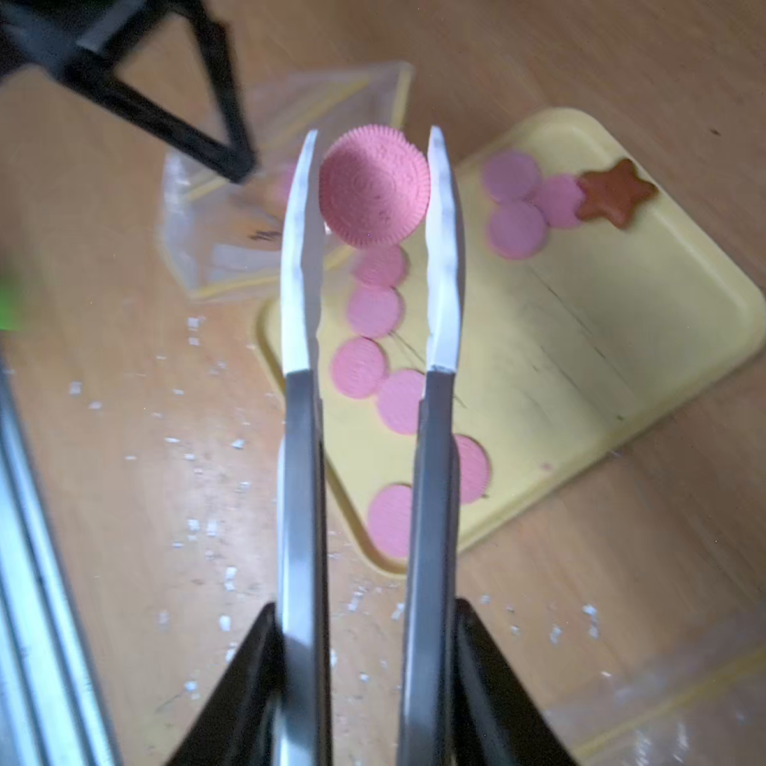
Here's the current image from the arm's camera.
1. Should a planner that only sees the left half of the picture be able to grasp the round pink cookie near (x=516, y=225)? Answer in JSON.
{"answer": "no"}
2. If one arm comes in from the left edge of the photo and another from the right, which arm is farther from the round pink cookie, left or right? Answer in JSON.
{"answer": "left"}
